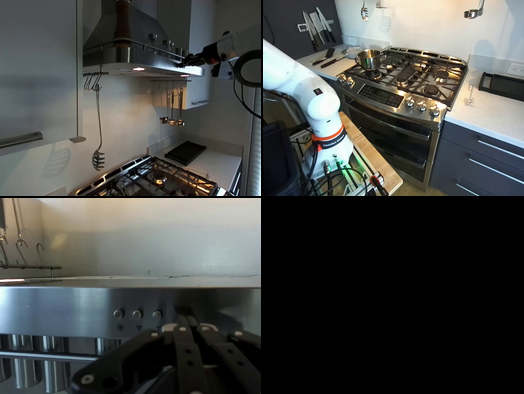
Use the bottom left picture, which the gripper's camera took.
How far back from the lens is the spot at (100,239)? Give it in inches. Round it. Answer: 27 inches
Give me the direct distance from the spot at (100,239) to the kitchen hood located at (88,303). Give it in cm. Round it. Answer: 54 centimeters
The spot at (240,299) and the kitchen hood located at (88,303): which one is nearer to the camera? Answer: the spot at (240,299)
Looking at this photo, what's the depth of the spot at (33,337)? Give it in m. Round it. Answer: 0.24 meters
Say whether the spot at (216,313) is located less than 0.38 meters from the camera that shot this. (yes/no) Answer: yes
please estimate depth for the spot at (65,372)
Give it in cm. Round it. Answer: 25 centimeters
